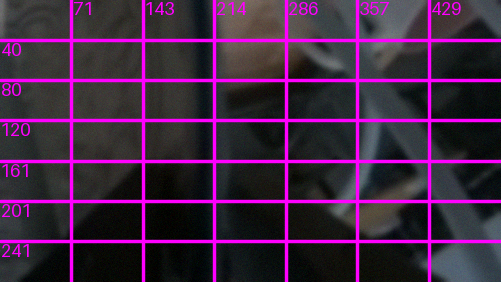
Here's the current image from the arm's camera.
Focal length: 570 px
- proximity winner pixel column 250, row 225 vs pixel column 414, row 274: Pixel column 414, row 274.
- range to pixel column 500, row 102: 376.2 centimetres.
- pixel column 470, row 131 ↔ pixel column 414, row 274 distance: 397.0 centimetres.
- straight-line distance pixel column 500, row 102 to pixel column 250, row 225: 397.3 centimetres.
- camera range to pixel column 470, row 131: 381.4 centimetres.
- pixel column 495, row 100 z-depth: 377.7 centimetres.
